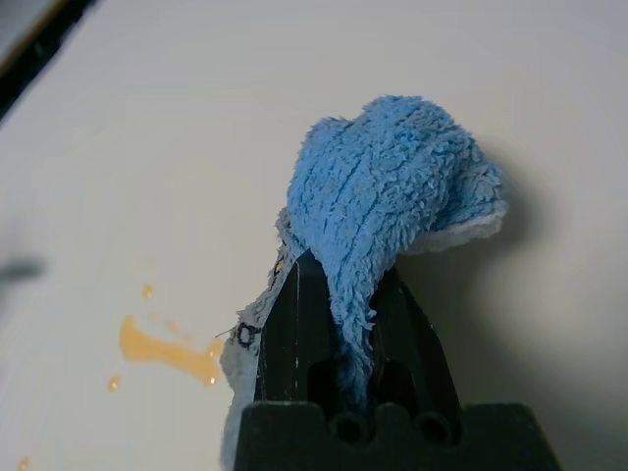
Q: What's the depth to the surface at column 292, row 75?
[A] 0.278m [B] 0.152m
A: A
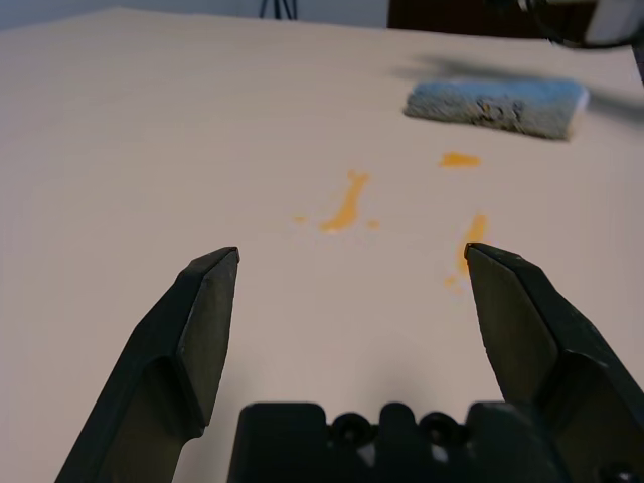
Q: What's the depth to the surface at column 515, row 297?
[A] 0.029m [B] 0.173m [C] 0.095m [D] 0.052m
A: C
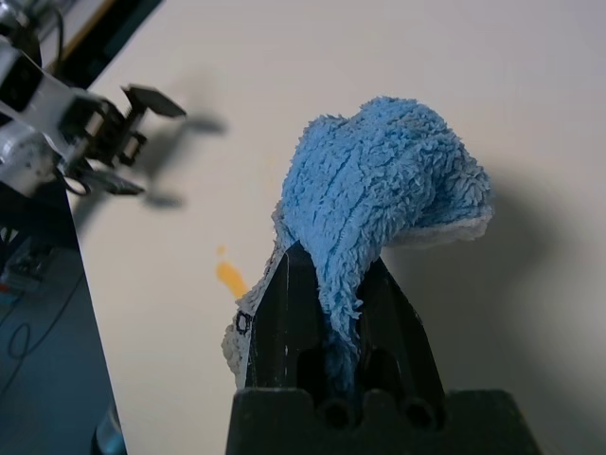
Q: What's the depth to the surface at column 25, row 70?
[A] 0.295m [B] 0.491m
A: A
